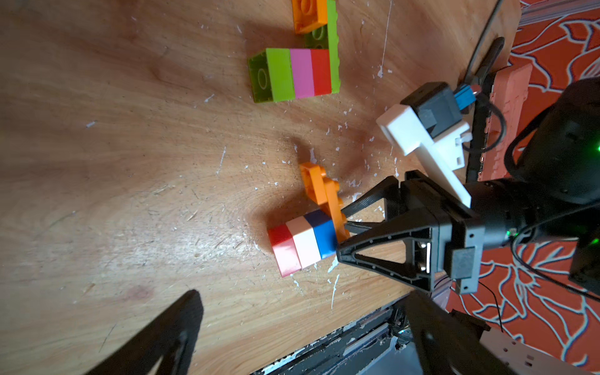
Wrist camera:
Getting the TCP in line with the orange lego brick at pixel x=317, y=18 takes 11 millimeters to the right and 119 millimeters up.
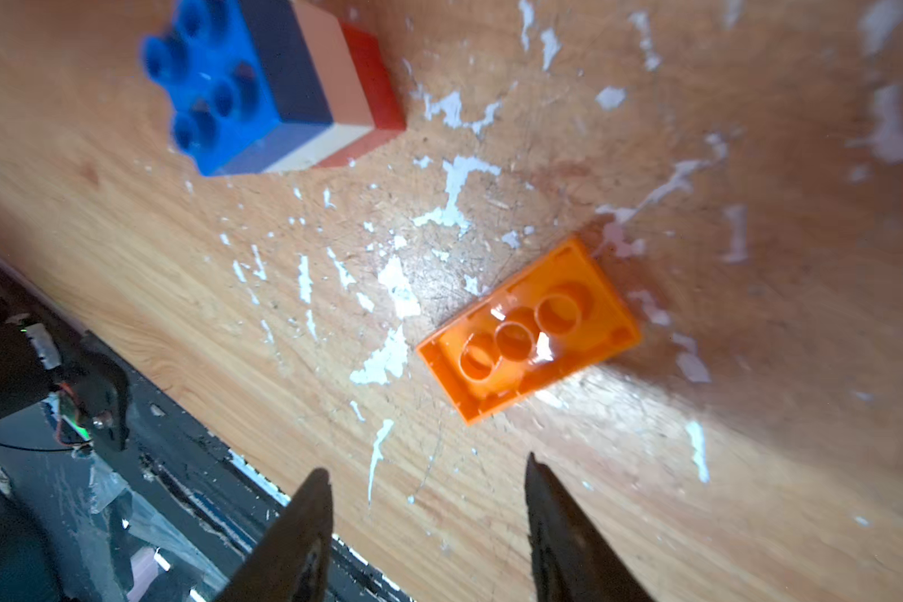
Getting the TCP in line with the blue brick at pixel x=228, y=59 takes 44 millimeters to the left and 89 millimeters up.
